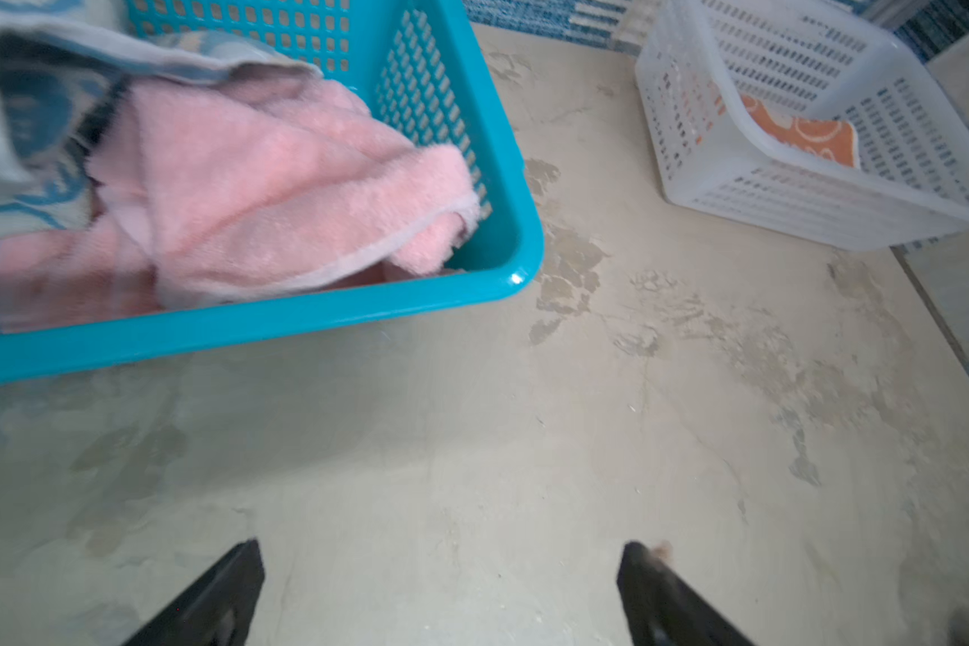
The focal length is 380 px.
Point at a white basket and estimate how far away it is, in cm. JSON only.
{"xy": [756, 39], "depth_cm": 43.8}
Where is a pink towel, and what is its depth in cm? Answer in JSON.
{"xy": [262, 193], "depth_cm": 18.5}
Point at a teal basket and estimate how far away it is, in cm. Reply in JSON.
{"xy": [389, 39], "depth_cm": 27.9}
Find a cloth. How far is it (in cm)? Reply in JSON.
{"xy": [30, 55], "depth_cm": 11.5}
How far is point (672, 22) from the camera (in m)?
0.36
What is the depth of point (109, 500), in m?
0.18
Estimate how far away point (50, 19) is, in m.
0.10
